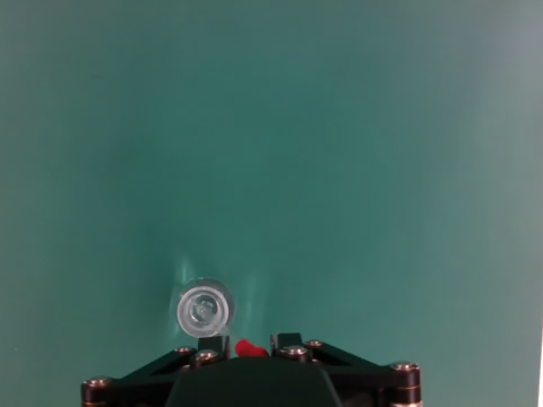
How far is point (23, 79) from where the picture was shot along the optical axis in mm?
442

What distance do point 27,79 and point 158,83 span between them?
113mm

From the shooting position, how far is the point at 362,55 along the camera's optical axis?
464 mm

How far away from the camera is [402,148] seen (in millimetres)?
457

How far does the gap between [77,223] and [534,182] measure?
40.1 cm

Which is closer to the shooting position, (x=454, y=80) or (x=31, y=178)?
(x=31, y=178)

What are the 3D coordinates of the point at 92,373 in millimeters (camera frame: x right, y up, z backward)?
(-149, -141, -419)

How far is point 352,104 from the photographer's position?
0.459 m

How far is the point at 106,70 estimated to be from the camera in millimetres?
447

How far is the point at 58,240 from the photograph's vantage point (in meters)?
0.429

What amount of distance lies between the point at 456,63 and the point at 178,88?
251 millimetres

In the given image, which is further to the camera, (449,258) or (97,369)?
(449,258)

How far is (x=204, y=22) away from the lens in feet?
1.502

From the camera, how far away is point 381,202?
45.1cm

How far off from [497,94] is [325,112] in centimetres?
15.6

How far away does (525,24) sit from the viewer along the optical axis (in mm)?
477

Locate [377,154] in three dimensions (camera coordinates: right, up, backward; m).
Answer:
(0.093, 0.043, -0.455)

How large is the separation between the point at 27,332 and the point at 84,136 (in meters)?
0.172

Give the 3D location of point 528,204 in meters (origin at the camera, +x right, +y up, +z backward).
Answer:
(0.227, -0.001, -0.460)

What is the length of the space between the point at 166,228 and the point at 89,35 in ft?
0.604
